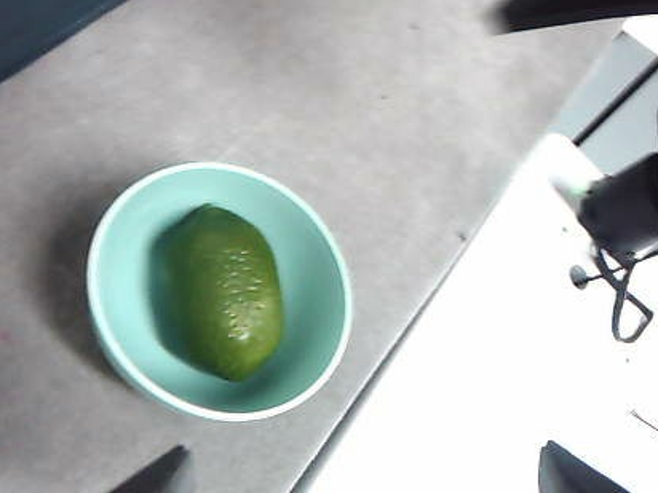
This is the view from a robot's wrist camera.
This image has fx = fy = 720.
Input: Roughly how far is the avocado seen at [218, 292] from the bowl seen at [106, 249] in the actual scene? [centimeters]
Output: 5.1
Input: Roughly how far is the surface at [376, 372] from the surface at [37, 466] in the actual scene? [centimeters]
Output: 18.4
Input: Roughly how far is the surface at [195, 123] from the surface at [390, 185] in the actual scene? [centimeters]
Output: 13.0
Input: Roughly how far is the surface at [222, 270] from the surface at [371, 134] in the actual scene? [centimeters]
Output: 18.6
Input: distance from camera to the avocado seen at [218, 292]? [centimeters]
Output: 32.8
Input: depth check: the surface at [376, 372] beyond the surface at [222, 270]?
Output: Yes.
